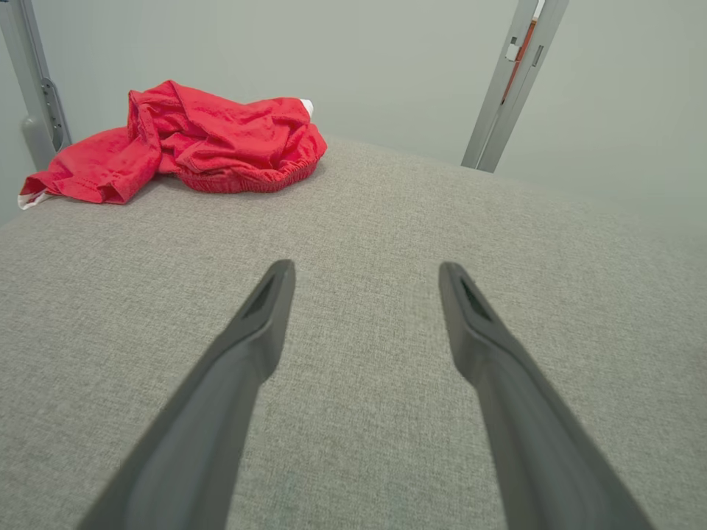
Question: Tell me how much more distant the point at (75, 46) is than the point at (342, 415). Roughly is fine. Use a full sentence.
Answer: The front-to-back separation from the point at (342, 415) back to the point at (75, 46) is 56 cm.

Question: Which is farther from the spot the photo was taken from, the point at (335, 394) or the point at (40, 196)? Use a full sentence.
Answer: Of the pair the point at (335, 394) and the point at (40, 196), the one farther out is the point at (40, 196).

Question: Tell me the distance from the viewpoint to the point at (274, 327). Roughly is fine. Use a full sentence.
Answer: From the viewpoint of this photo, the point at (274, 327) is 9 cm away.

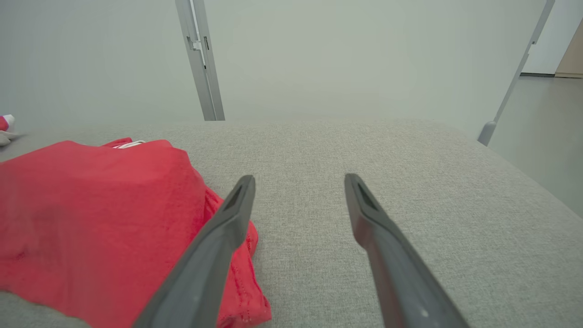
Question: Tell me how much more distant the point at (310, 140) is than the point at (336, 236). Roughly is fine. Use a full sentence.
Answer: The front-to-back separation from the point at (336, 236) back to the point at (310, 140) is 16 cm.

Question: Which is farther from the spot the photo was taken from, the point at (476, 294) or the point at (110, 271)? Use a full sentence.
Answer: Of the pair the point at (476, 294) and the point at (110, 271), the one farther out is the point at (476, 294).

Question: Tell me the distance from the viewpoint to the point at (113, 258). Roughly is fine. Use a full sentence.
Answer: From the viewpoint of this photo, the point at (113, 258) is 15 cm away.

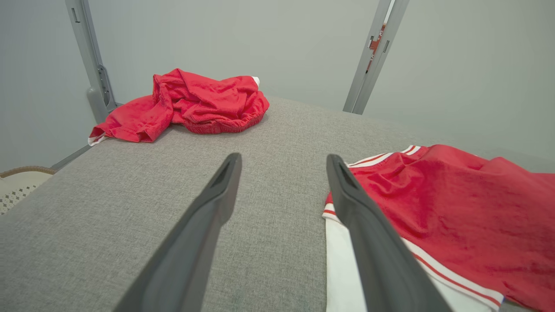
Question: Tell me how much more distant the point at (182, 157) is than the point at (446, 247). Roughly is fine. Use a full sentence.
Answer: The front-to-back separation from the point at (446, 247) back to the point at (182, 157) is 7 cm.

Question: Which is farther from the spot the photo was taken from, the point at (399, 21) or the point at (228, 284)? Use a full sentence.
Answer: Of the pair the point at (399, 21) and the point at (228, 284), the one farther out is the point at (399, 21).

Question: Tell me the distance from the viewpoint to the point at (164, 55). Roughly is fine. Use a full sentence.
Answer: From the viewpoint of this photo, the point at (164, 55) is 77 cm away.

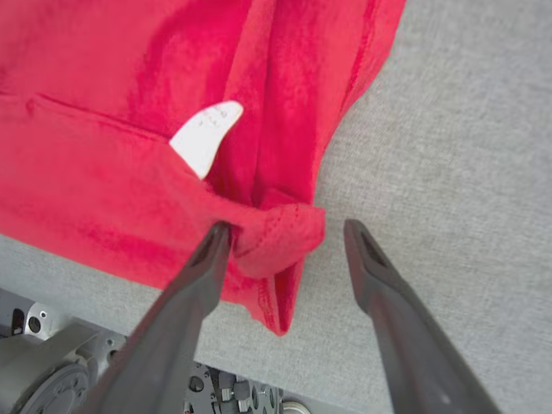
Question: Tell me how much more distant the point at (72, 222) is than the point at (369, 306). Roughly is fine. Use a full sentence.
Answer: The front-to-back separation from the point at (369, 306) back to the point at (72, 222) is 7 cm.

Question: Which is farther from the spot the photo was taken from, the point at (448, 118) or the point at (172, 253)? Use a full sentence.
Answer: Of the pair the point at (448, 118) and the point at (172, 253), the one farther out is the point at (172, 253).

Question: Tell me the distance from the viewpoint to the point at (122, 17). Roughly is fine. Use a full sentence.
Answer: From the viewpoint of this photo, the point at (122, 17) is 13 cm away.

